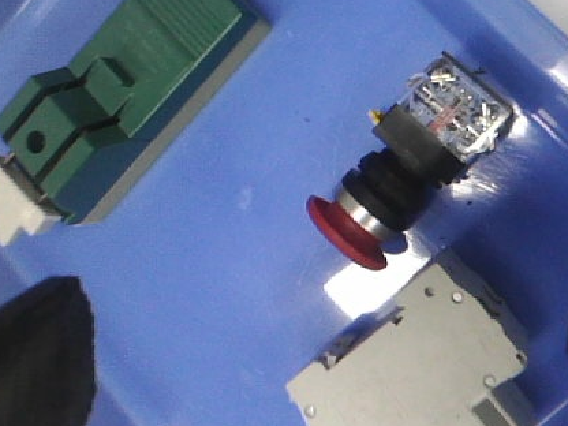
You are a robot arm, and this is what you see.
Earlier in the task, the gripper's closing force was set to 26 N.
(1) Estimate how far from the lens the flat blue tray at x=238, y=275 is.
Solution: 29.3 centimetres
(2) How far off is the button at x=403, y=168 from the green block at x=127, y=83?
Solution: 11.4 centimetres
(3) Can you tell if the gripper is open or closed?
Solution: No, only a dark blurry shape shows at the left edge, so I can't tell whether the gripper is open or closed.
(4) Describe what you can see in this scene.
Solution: A red mushroom-head push button with a black body and a clear contact block lies on a shiny blue surface. A green block-shaped part is at the upper left, and a light grey boxy component is at the lower right. A dark blurry shape covers part of the left edge.
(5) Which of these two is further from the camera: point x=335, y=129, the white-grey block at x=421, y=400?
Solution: point x=335, y=129
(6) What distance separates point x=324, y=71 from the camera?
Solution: 27.2 centimetres
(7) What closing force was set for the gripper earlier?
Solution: 26 N
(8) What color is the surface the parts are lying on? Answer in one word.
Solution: Blue
